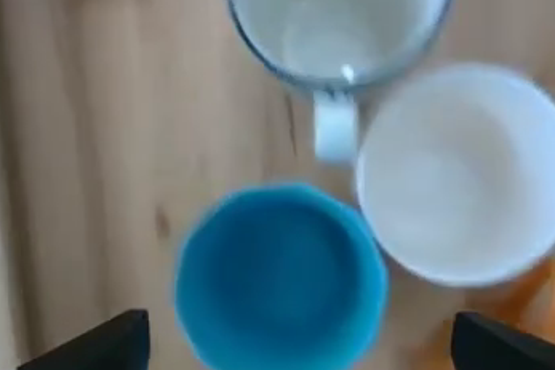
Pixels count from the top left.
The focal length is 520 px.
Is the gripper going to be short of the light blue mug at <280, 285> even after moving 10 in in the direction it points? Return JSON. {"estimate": false}
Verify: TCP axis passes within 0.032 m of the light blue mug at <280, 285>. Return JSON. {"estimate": false}
